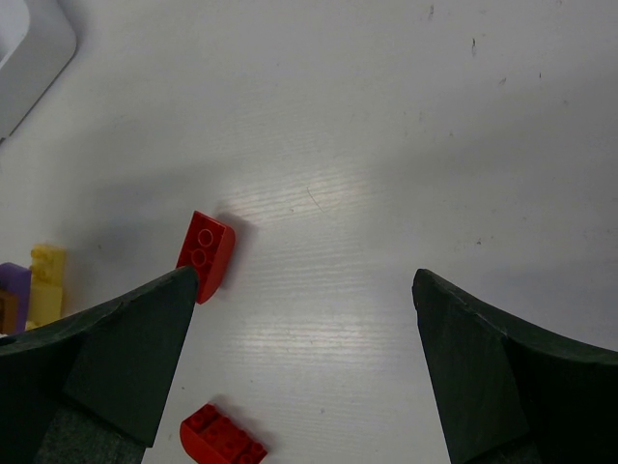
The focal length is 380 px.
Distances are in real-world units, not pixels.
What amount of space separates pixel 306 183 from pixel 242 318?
0.381ft

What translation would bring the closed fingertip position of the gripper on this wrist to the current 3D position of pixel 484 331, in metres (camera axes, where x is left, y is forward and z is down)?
(-0.043, -0.064, 0.004)

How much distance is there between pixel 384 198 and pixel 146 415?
191 mm

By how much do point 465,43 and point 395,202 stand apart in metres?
0.108

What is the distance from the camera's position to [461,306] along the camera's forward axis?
0.330 ft

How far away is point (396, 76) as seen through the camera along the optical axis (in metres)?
0.251

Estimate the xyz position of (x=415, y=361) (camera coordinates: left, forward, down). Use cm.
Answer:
(-6.6, 25.2, 8.7)

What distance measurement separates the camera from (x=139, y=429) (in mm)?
104

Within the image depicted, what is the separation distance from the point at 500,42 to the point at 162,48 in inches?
10.21

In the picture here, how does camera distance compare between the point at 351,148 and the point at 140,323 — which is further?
the point at 351,148

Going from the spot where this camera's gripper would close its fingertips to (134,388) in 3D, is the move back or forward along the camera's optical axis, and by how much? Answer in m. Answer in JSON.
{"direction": "back", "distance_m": 0.048}

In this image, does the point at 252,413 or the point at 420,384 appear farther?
the point at 252,413

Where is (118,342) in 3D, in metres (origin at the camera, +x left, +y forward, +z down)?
(0.049, 0.092, 0.028)

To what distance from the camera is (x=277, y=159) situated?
28.2 cm

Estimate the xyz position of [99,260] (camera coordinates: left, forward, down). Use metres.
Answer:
(0.198, 0.344, 0.028)

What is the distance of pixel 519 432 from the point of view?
71 mm

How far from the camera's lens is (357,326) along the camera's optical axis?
0.867ft

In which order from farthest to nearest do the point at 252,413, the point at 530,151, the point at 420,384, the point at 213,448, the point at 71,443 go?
the point at 252,413
the point at 213,448
the point at 420,384
the point at 530,151
the point at 71,443

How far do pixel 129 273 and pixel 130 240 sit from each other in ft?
0.095

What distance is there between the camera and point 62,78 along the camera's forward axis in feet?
1.165

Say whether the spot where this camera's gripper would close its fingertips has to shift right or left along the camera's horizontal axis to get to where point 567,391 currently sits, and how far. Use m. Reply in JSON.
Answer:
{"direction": "right", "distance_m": 0.043}

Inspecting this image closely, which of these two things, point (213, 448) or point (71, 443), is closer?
point (71, 443)

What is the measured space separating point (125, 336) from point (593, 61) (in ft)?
0.880

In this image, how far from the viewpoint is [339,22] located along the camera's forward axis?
0.264m

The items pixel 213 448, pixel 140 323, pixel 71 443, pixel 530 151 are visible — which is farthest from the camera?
pixel 213 448

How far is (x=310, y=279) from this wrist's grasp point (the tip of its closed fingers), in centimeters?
12.8

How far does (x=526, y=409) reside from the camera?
0.068 meters
